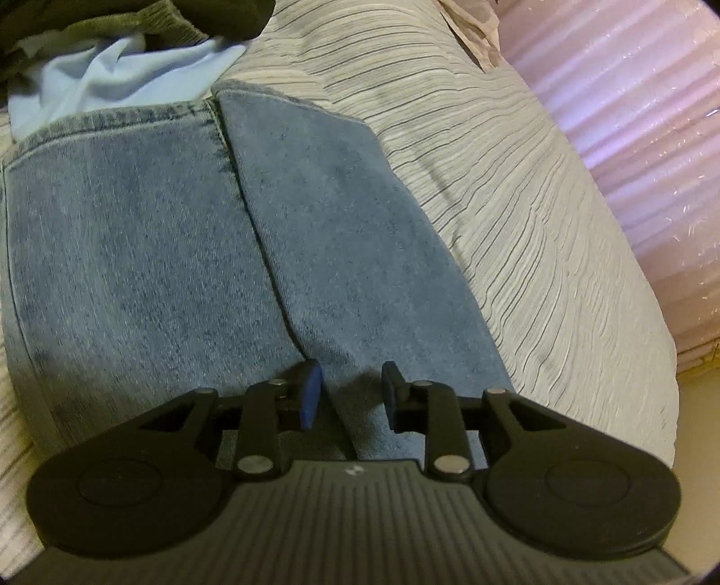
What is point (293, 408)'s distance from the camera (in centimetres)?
9.0

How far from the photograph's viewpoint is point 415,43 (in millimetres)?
277

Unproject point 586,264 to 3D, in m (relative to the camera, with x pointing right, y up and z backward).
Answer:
(0.404, 0.057, -0.489)

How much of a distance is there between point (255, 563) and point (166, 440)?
3.8cm

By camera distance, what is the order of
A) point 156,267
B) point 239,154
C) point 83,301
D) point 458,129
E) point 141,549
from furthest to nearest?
point 458,129
point 239,154
point 156,267
point 83,301
point 141,549

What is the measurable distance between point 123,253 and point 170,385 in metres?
0.06

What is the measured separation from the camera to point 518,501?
0.05 m

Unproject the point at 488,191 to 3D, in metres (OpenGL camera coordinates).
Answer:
(0.150, 0.119, -0.347)

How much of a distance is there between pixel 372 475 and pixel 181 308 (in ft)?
0.34

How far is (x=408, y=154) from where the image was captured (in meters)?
0.28

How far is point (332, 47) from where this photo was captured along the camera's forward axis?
25.3cm

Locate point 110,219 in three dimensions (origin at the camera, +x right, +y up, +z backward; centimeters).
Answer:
(-10.1, 3.2, -11.1)

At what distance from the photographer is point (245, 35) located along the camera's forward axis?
173 millimetres

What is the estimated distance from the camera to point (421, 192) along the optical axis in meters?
0.27

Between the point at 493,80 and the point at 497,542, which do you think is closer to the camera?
the point at 497,542

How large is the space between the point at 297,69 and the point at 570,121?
141.6 centimetres

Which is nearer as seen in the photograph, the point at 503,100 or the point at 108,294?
the point at 108,294

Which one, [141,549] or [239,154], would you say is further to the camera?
[239,154]

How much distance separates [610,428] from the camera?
1.245 ft

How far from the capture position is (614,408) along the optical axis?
0.41 m

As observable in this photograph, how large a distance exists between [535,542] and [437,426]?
0.133 ft

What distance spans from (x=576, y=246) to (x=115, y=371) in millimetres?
616

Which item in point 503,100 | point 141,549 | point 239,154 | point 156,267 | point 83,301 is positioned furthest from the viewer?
point 503,100
